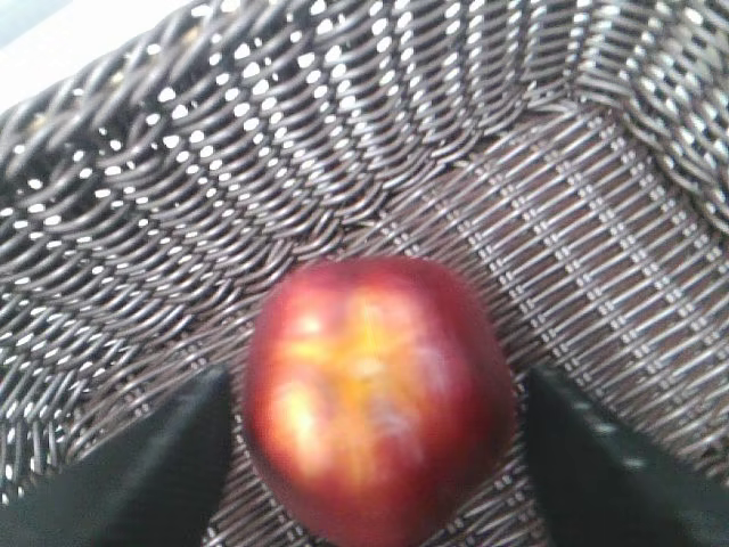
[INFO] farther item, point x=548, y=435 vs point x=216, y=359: Point x=216, y=359.
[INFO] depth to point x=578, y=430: 9 centimetres.
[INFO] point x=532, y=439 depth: 11 centimetres.
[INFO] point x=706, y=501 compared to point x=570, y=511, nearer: Point x=706, y=501.
